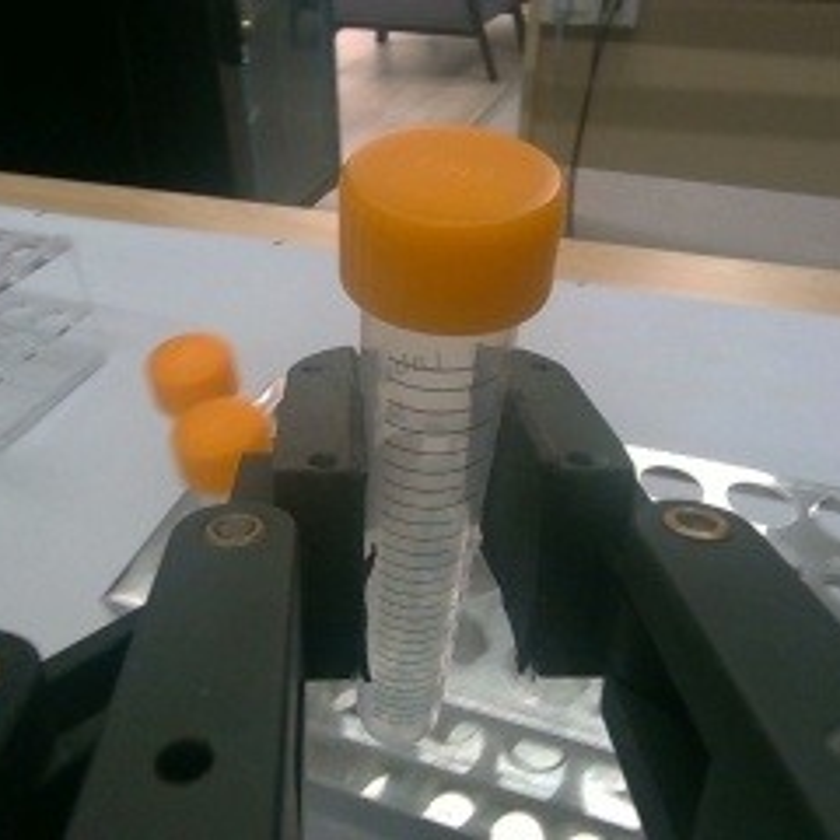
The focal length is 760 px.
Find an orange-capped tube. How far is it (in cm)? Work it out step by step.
Location: (190, 362)
Opposite edges: (152, 385), (234, 353)
Size in pixels = √((234 - 152)² + (385 - 353)²) = 88 px
True size ≈ 2.0 cm
Depth = focal length · true size / size in pixels = 760 · 2.0 / 88 = 17.3 cm
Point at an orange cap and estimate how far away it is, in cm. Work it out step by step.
Location: (453, 190)
Opposite edges: (341, 231), (558, 231)
Size in pixels = 558 - 341 = 217 px
True size ≈ 1.8 cm
Depth = focal length · true size / size in pixels = 760 · 1.8 / 217 = 6.3 cm
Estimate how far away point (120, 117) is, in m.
1.439
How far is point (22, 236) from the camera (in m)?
0.377
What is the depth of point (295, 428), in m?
0.083
